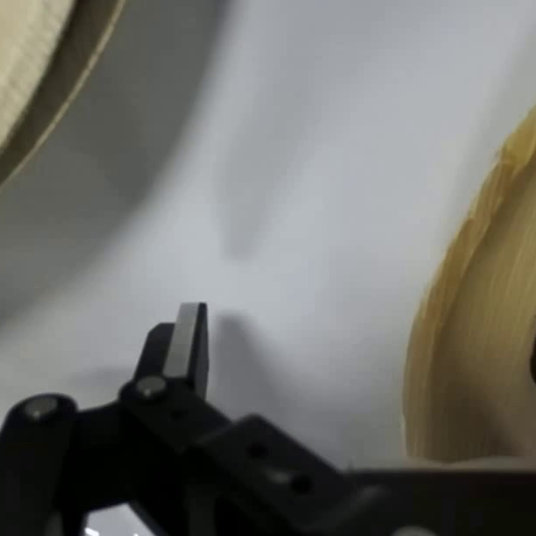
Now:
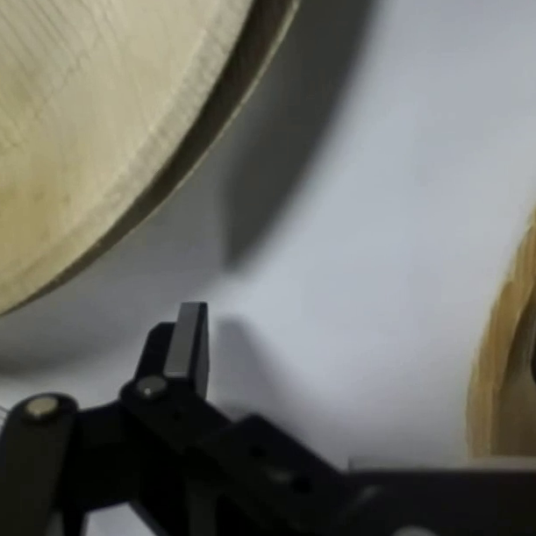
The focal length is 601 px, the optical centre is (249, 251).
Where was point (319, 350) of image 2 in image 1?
[220, 307]
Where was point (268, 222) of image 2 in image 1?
[157, 181]
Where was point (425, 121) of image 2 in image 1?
[301, 70]
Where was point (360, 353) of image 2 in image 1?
[261, 308]
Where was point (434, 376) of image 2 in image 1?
[334, 325]
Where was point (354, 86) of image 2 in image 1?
[229, 37]
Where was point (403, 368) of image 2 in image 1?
[304, 318]
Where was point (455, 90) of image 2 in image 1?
[328, 38]
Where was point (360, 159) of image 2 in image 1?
[242, 111]
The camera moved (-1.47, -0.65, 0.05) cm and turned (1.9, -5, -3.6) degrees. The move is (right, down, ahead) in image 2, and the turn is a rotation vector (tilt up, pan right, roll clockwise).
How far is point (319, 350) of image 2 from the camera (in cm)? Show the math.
In image 1: (220, 307)
Lens distortion: small
With the camera's turn undone = (220, 307) rotated by (-1.9, 5, 3.6) degrees = (268, 327)
Disparity in x = 268 - 319 = -51 px
Pixels from centre = 268 - 249 = 19 px
Depth = (focal length · move right - pixels from centre · move ahead) / disparity = (601 · (-1.47) - 19 · 0.05) / (-51) = (-883.47 - 0.95) / (-51) = -884.42 / (-51) = 17.3 cm
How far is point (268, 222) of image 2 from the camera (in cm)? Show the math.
In image 1: (157, 181)
Lens distortion: small
With the camera's turn undone = (157, 181) rotated by (-1.9, 5, 3.6) degrees = (214, 198)
Disparity in x = 214 - 268 = -54 px
Pixels from centre = 214 - 249 = -35 px
Depth = (focal length · move right - pixels from centre · move ahead) / disparity = (601 · (-1.47) - (-35) · 0.05) / (-54) = (-883.47 - (-1.75)) / (-54) = -881.72 / (-54) = 16.3 cm
